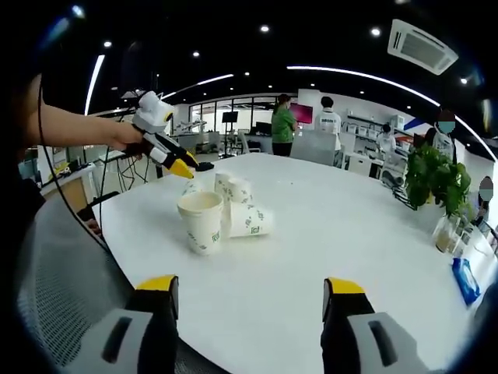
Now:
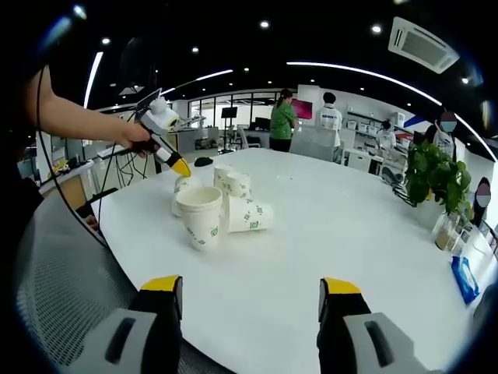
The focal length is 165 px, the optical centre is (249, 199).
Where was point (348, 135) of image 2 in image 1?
[349, 139]
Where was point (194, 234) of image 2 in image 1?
[195, 239]
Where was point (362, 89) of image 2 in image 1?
[361, 92]
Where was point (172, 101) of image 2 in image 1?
[173, 106]
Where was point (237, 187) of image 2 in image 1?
[238, 192]
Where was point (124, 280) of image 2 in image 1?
[126, 284]
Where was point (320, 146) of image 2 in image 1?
[320, 150]
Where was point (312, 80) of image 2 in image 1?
[312, 84]
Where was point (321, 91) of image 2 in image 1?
[320, 95]
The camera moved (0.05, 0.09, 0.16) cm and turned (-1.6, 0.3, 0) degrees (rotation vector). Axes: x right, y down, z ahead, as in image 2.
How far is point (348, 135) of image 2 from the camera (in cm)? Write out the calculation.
In image 1: (349, 139)
Lens distortion: too large to triangulate
Estimated depth ≈ 232.8 cm
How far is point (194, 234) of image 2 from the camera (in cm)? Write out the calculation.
In image 1: (195, 239)
Lens distortion: small
Without the rotation = (195, 239) rotated by (1.6, -0.3, 0) degrees = (194, 234)
Disparity in x = 194 − 194 = 0 px, too small to triangulate
Estimated depth ≈ 25.1 cm
